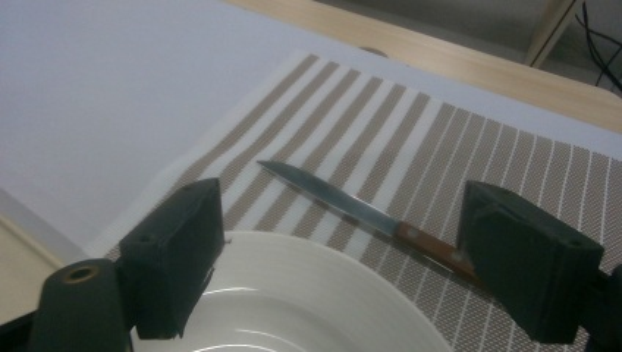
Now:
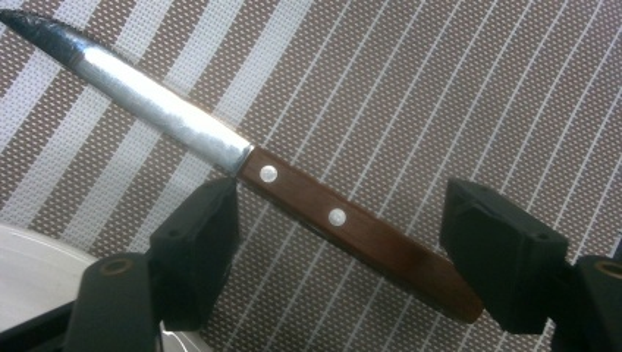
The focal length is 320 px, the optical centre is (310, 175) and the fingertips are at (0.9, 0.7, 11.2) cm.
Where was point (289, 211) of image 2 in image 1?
[425, 256]
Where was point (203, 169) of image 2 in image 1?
[367, 237]
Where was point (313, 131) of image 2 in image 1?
[427, 217]
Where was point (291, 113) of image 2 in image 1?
[412, 208]
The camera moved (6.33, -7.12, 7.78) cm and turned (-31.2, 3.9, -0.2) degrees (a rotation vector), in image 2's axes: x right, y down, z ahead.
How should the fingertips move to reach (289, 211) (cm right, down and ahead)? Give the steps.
Match in image 1: (425, 256)
Lens distortion: small
Without the rotation = (425, 256) rotated by (31.2, -3.9, 0.2) degrees = (402, 78)
Disparity in y = 78 − 211 = -133 px
Pixels from centre = 78 − 175 = -97 px
Depth = (focal length × move down − pixels from centre × move ahead) ÷ disparity = (320 × (-7.12) − (-97) × 7.78) ÷ (-133) = (-2278.4 − (-754.66)) ÷ (-133) = -1523.74 ÷ (-133) = 11.5 cm
Right of the camera = (x − centre x) × depth ÷ focal length = (289 − 310) × 11.5 ÷ 320 = -0.8 cm
Down from the camera = (y − centre y) × depth ÷ focal length = (211 − 175) × 11.5 ÷ 320 = 1.3 cm
From the fingertips = (right, down, depth) − fingertips = (-0.8, 1.3, 11.5) − (0.9, 0.7, 11.2) = (-1.7, 0.6, 0.3) cm
Between the fingers? yes
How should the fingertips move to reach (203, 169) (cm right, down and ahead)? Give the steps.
Match in image 1: (367, 237)
Lens distortion: small
Without the rotation = (367, 237) rotated by (31.2, -3.9, 0.2) degrees = (346, 57)
Disparity in x = 346 − 203 = 143 px
Pixels from centre = 346 − 310 = 36 px
Depth = (focal length × move right − pixels from centre × move ahead) ÷ disparity = (320 × 6.33 − 36 × 7.78) ÷ 143 = (2025.6 − 280.08) ÷ 143 = 1745.52 ÷ 143 = 12.2 cm
Right of the camera = (x − centre x) × depth ÷ focal length = (203 − 310) × 12.2 ÷ 320 = -4.1 cm
Down from the camera = (y − centre y) × depth ÷ focal length = (169 − 175) × 12.2 ÷ 320 = -0.2 cm
From the fingertips = (right, down, depth) − fingertips = (-4.1, -0.2, 12.2) − (0.9, 0.7, 11.2) = (-5.0, -0.9, 1.0) cm
Between the fingers? maybe
